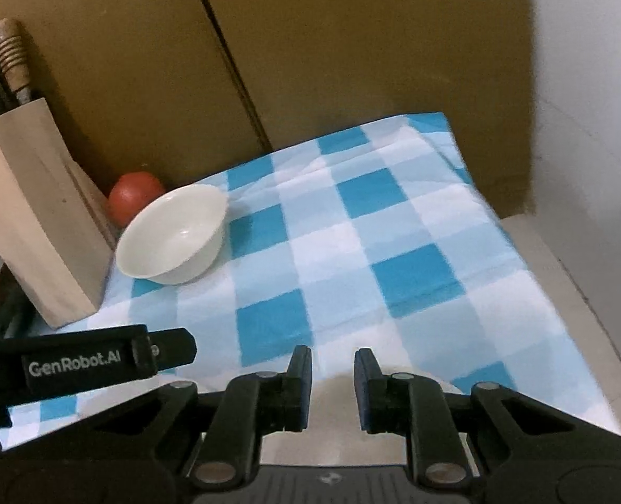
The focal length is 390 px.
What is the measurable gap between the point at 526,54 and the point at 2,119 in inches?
23.19

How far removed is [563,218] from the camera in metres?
0.505

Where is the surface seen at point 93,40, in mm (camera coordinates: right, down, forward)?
(-229, -223, 327)

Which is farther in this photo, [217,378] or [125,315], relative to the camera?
[125,315]

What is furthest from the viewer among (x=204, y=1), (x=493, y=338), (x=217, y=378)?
(x=204, y=1)

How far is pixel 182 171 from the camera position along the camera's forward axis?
1.510 ft

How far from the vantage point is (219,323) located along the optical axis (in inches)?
12.05

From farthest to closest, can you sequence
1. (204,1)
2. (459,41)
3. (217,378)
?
(459,41) > (204,1) > (217,378)

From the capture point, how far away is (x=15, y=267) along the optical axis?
0.315 meters

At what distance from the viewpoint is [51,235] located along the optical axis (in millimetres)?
314

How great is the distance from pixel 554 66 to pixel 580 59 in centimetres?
5.3

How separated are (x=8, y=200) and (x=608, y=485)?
411 millimetres

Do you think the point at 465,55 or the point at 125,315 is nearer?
the point at 125,315

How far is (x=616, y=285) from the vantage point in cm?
40.4

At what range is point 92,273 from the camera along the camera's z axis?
1.203 feet

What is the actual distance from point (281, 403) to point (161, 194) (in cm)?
37.7

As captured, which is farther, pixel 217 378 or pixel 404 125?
pixel 404 125

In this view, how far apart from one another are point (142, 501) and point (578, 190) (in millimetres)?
566

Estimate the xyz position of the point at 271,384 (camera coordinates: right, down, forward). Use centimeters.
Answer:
(-1.0, 3.4, 9.8)

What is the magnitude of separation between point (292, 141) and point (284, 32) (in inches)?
5.25

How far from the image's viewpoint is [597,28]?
0.284 m

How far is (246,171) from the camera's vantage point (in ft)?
1.466

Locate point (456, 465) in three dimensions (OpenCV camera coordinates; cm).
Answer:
(2.4, 3.6, 5.6)
